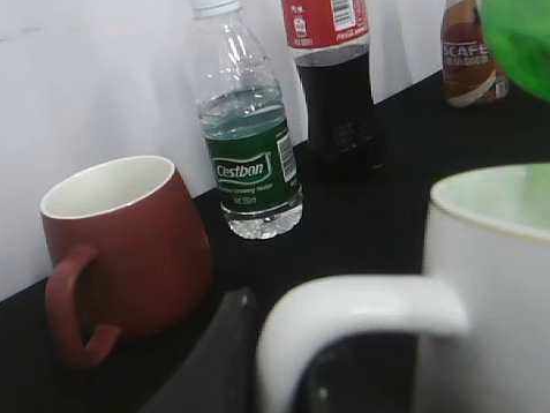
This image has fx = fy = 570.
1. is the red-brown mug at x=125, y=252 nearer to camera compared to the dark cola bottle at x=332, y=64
Yes
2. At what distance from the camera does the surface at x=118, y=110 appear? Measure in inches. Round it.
Roughly 9 inches
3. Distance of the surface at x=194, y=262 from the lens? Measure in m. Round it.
Roughly 0.18 meters
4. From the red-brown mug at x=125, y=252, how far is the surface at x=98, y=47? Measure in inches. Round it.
Roughly 4 inches
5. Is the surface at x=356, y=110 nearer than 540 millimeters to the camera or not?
Yes
